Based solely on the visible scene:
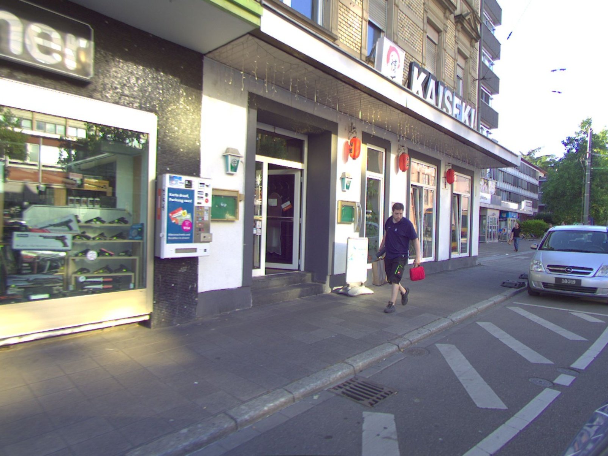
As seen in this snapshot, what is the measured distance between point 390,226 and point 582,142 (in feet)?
171

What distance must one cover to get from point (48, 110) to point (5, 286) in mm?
2010

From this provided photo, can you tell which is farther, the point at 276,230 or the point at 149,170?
the point at 276,230

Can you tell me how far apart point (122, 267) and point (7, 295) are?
1.59 metres

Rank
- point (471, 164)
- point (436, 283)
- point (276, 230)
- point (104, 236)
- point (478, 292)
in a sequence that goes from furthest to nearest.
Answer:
point (471, 164), point (276, 230), point (436, 283), point (478, 292), point (104, 236)

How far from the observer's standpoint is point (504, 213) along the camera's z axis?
35.1 meters

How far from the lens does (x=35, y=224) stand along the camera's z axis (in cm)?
453

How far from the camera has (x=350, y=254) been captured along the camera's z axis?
765cm

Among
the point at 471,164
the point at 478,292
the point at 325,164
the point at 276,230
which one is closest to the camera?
the point at 325,164

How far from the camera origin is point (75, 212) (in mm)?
4984

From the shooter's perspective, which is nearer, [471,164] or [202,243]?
[202,243]

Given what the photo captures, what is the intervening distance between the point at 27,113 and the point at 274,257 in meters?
6.86

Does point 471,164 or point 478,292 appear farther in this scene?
point 471,164

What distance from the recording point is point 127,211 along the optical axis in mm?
5472

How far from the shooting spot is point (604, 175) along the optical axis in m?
44.5

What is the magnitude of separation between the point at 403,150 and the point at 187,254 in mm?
6756

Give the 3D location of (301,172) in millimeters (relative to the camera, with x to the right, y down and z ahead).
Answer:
(-49, -1146, 8115)

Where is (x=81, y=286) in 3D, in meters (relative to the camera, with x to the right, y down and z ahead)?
(-2.76, 0.69, 4.69)

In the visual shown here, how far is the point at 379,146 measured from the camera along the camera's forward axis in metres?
8.95

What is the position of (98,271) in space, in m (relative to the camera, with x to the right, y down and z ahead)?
(-2.66, 0.54, 4.89)

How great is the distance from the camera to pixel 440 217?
11615 mm

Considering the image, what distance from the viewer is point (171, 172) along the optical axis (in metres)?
4.76

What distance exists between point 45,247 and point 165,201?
146 cm
